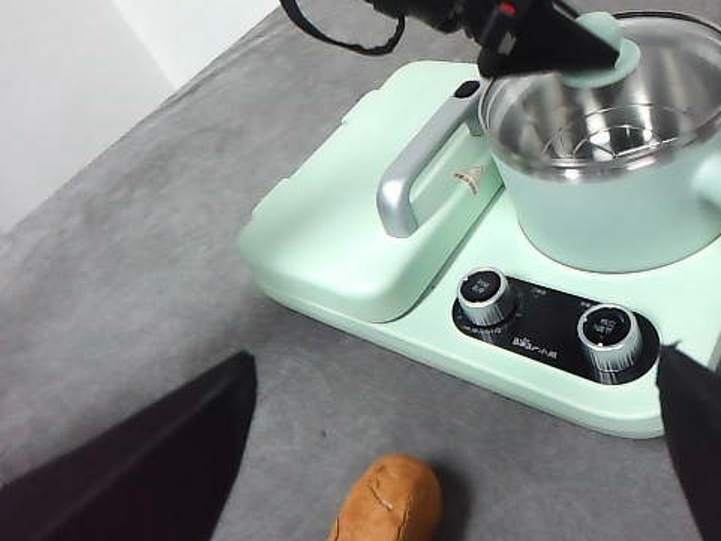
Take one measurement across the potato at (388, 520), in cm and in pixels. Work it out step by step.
True span ~ 5.5 cm
Edges: (341, 506), (434, 534)
Span in pixels = sqrt((434 - 341)**2 + (534 - 506)**2) = 97 px
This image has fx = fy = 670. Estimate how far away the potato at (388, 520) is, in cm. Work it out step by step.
Distance from the camera = focal length * true span / span in pixels = 670 * 5.5 / 97 = 38.0 cm
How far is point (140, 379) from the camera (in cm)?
57.4
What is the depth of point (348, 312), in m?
0.464
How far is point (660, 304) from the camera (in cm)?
39.6
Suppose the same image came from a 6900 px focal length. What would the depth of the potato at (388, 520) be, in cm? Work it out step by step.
Distance from the camera = focal length * true span / span in pixels = 6900 * 5.5 / 97 = 391.2 cm
